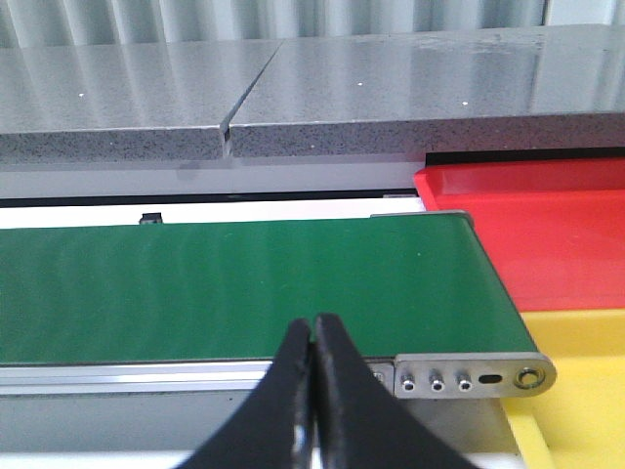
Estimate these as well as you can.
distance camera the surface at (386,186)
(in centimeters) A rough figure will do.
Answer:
roughly 57 cm
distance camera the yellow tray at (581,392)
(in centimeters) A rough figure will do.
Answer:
roughly 31 cm
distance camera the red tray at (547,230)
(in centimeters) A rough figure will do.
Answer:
roughly 48 cm
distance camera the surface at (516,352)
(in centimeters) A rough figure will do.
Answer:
roughly 25 cm
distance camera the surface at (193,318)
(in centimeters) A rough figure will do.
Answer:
roughly 28 cm
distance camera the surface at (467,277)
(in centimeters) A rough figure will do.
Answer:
roughly 30 cm
